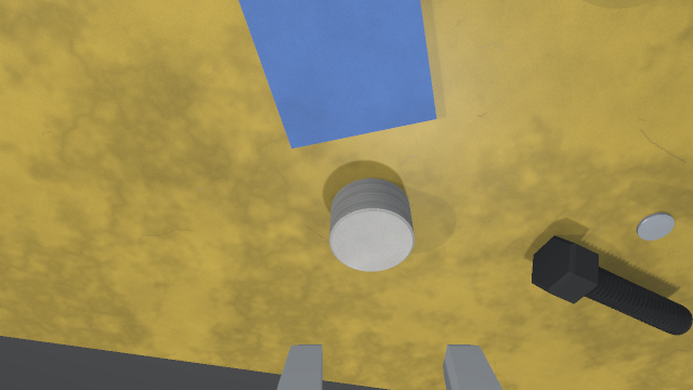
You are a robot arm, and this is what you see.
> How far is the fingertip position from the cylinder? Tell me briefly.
About 13.1 cm from the cylinder.
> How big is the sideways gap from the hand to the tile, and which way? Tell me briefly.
About 0.9 cm to the left.
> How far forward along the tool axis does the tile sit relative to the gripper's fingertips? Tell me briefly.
About 13.8 cm.
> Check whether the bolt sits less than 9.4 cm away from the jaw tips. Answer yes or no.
no
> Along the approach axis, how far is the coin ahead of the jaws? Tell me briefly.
That'd be 14.2 cm.
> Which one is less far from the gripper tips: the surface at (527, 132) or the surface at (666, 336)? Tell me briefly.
The surface at (527, 132) sits closer.
